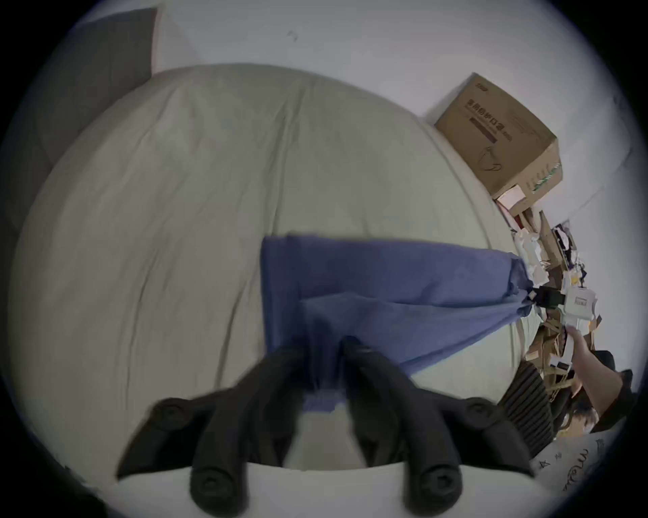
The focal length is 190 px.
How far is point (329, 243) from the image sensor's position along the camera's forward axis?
0.547 ft

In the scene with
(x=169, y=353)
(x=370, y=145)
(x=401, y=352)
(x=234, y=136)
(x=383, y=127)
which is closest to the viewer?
(x=169, y=353)

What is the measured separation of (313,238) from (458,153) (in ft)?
3.541

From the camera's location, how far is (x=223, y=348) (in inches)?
4.67

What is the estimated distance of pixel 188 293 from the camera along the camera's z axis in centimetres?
12.4

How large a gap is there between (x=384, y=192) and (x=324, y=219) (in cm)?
12.1

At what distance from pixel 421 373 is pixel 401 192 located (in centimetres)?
25.4

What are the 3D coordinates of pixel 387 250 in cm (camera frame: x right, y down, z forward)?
(6.3, -0.9, 18.2)

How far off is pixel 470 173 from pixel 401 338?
2.922 feet

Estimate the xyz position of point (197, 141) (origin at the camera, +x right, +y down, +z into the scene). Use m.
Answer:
(-0.169, -0.158, 0.187)

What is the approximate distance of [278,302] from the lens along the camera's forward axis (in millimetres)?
136

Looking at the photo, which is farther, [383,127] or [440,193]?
[383,127]

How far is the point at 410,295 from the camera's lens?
0.541 feet

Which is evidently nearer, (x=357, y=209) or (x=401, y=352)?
(x=401, y=352)

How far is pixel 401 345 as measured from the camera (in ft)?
0.468

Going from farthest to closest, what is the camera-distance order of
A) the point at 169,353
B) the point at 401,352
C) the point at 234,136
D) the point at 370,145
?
the point at 370,145, the point at 234,136, the point at 401,352, the point at 169,353

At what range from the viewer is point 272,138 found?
0.762ft

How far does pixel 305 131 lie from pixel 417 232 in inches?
9.36

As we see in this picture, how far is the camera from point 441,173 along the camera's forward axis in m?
0.413

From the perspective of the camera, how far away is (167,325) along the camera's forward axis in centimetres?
10.8

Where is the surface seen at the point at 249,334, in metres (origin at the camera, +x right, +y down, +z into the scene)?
(-0.055, 0.055, 0.130)

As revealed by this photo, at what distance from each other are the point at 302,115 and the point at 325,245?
292 millimetres

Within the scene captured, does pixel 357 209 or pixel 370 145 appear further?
pixel 370 145
